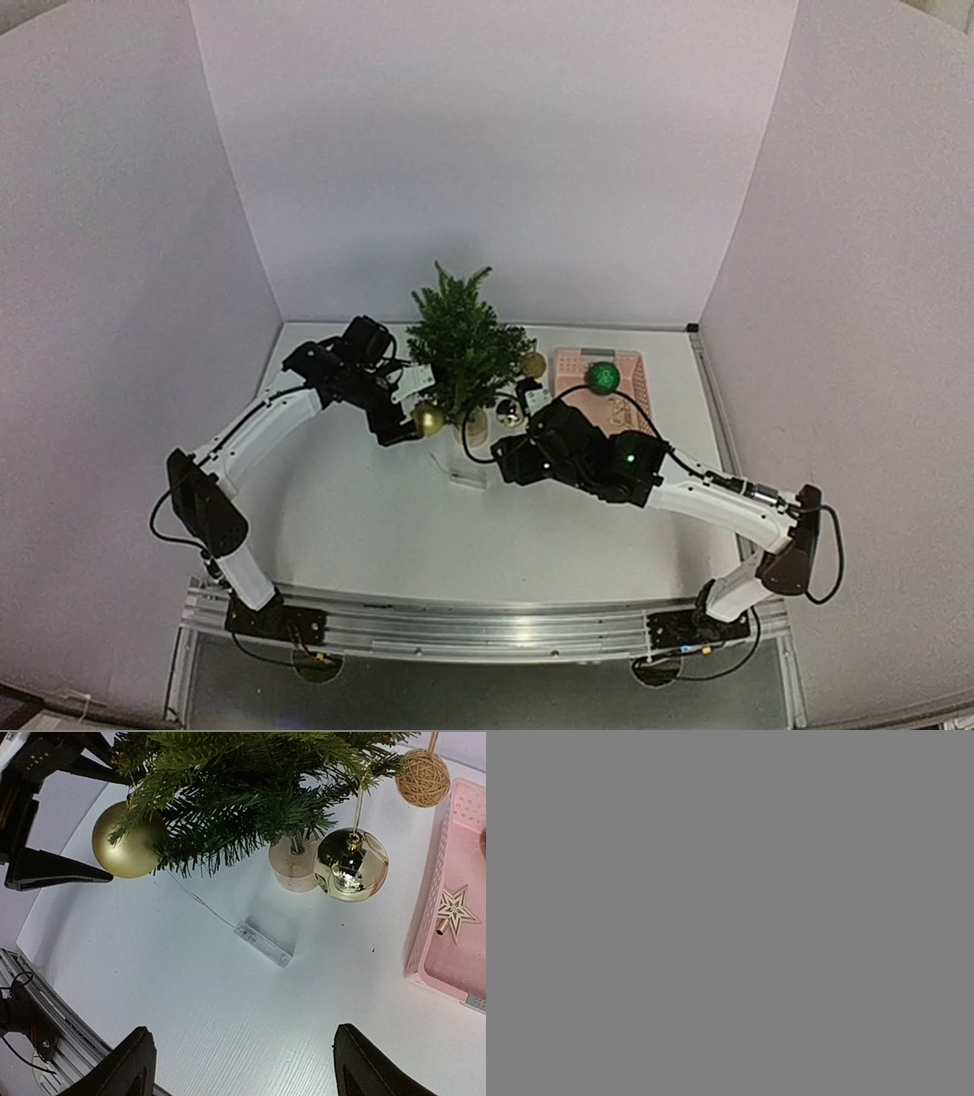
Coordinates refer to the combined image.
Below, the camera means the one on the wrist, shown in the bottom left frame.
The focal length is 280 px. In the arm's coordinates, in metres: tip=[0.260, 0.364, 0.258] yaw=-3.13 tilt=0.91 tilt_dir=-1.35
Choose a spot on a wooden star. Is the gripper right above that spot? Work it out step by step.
Wooden star: pixel (451, 909)
Going straight down, the gripper lands at: (301, 1023)
Error right in the picture ≈ 0.221 m
Error up in the picture ≈ 0.120 m
Picture right, in the arm's axes = (cos(yaw), sin(yaw)) = (cos(-3.13), sin(-3.13)) = (-1.000, -0.012)
Picture up, in the arm's axes = (-sin(yaw), cos(yaw)) = (0.012, -1.000)
Move = error right × picture right + error up × picture up = 0.221 × (-1.000, -0.012) + 0.120 × (0.012, -1.000) = (-0.220, -0.123) m
New position = tip + move = (0.260, 0.364) + (-0.220, -0.123) = (0.040, 0.241) m
Length of the move = √((-0.220)² + (-0.123)²) = 0.252 m
Lined up (within 0.02 m)? 0.252 ≥ 0.02, so no
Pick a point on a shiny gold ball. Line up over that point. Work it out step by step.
Shiny gold ball: pixel (351, 864)
Going straight down, the gripper lands at: (301, 1023)
Error right in the picture ≈ 0.058 m
Error up in the picture ≈ 0.107 m
Picture right, in the arm's axes = (cos(yaw), sin(yaw)) = (cos(-3.13), sin(-3.13)) = (-1.000, -0.012)
Picture up, in the arm's axes = (-sin(yaw), cos(yaw)) = (0.012, -1.000)
Move = error right × picture right + error up × picture up = 0.058 × (-1.000, -0.012) + 0.107 × (0.012, -1.000) = (-0.057, -0.108) m
New position = tip + move = (0.260, 0.364) + (-0.057, -0.108) = (0.203, 0.256) m
Length of the move = √((-0.057)² + (-0.108)²) = 0.122 m
Lined up to begin with (within 0.02 m)? 0.122 ≥ 0.02, so no
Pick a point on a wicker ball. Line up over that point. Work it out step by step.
Wicker ball: pixel (423, 776)
Going straight down, the gripper lands at: (301, 1023)
Error right in the picture ≈ 0.141 m
Error up in the picture ≈ 0.182 m
Picture right, in the arm's axes = (cos(yaw), sin(yaw)) = (cos(-3.13), sin(-3.13)) = (-1.000, -0.012)
Picture up, in the arm's axes = (-sin(yaw), cos(yaw)) = (0.012, -1.000)
Move = error right × picture right + error up × picture up = 0.141 × (-1.000, -0.012) + 0.182 × (0.012, -1.000) = (-0.139, -0.184) m
New position = tip + move = (0.260, 0.364) + (-0.139, -0.184) = (0.121, 0.180) m
Length of the move = √((-0.139)² + (-0.184)²) = 0.231 m
Lined up to begin with (within 0.02 m)? 0.231 ≥ 0.02, so no
